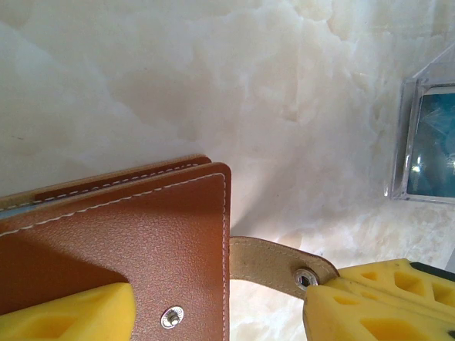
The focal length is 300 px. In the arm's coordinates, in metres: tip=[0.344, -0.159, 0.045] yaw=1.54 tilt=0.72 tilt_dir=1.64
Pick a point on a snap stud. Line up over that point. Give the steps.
Snap stud: pixel (173, 315)
Where the gripper would land: (188, 274)
Gap right in the image ≈ -0.007 m
Gap up in the image ≈ -0.014 m
Image right, in the arm's axes = (cos(yaw), sin(yaw)) = (cos(1.54), sin(1.54)) = (0.031, 1.000)
Image up, in the arm's axes = (-sin(yaw), cos(yaw)) = (-1.000, 0.031)
Move = gap right × image right + gap up × image up = -0.007 × (0.031, 1.000) + (-0.014) × (-1.000, 0.031) = (0.014, -0.007) m
New position = tip + move = (0.344, -0.159) + (0.014, -0.007) = (0.358, -0.166) m
Length of the move = √(0.014² + (-0.007)²) = 0.016 m
Lined up before the move (within 0.02 m)? 0.016 < 0.02, so yes
